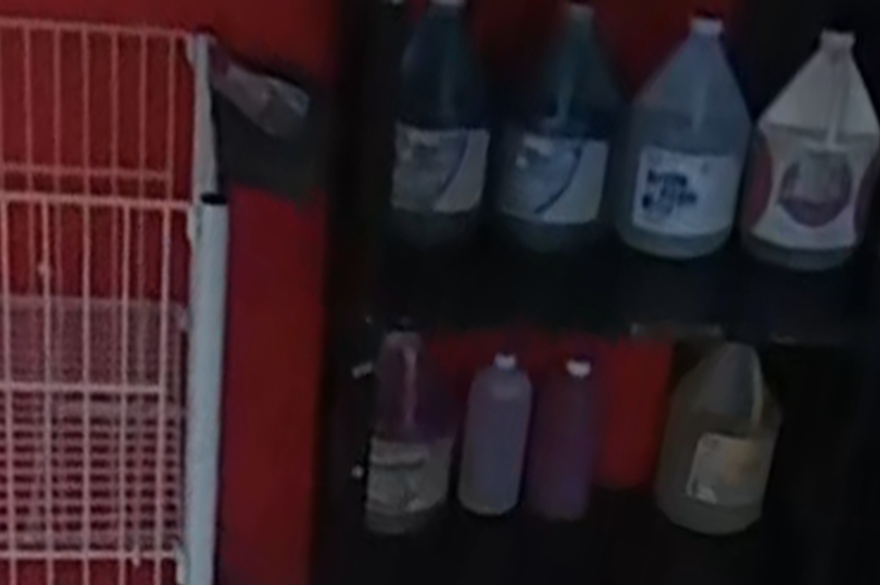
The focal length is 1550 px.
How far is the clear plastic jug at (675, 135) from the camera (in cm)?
176.4
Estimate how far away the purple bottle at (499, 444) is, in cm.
194.2
